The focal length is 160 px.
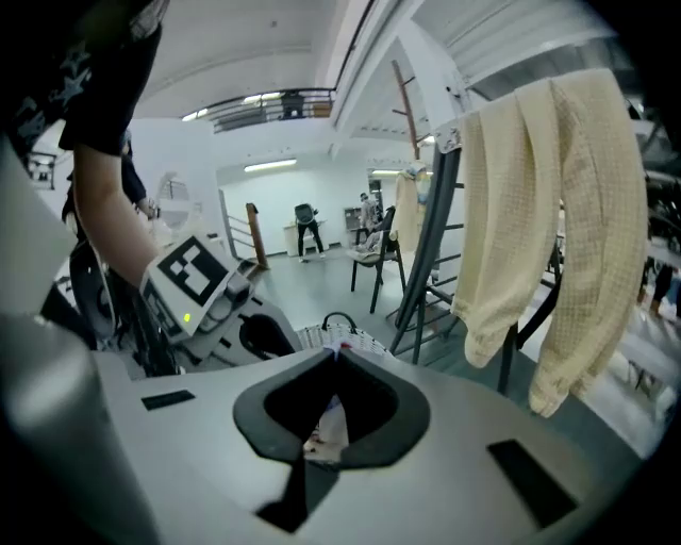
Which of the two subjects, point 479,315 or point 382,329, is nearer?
point 479,315

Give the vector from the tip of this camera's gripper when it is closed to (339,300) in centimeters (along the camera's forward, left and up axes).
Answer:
(143.4, 0.3, -25.6)

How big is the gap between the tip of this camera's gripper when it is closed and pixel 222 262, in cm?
13.3

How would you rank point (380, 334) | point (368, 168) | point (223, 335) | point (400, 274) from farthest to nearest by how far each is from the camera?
point (368, 168)
point (400, 274)
point (380, 334)
point (223, 335)

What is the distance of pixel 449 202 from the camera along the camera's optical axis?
0.272 m

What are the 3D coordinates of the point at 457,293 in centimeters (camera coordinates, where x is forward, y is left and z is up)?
(26.9, -22.3, -4.7)

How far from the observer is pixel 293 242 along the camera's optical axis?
3.741 metres

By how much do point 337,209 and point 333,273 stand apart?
2526 millimetres

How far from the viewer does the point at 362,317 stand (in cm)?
123.3

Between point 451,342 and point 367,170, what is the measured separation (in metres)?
4.714

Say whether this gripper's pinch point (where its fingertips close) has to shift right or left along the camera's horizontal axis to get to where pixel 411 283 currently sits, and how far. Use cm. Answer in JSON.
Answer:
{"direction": "right", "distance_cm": 20.5}

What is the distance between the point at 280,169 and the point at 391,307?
13.559ft

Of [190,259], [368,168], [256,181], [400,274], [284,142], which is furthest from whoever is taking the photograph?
[368,168]

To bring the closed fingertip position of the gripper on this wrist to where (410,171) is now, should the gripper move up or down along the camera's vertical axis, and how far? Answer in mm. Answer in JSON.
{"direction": "up", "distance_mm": 573}

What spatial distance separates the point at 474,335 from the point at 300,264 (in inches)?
118.36

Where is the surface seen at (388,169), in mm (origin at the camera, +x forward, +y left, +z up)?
(4438, -1489, 3085)

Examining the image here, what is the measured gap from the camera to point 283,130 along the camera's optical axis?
8.158 ft

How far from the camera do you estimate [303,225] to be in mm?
2769

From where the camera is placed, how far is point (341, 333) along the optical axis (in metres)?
0.496

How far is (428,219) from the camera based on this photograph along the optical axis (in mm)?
322

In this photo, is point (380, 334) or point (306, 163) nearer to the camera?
point (380, 334)

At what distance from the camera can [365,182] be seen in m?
4.216

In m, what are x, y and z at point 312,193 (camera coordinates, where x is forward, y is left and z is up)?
(3.931, 0.748, 1.973)

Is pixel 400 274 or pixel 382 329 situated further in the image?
pixel 400 274

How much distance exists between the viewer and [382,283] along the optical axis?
1.769m

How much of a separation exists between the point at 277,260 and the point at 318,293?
2.315 meters

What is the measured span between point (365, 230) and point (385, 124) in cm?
282.2
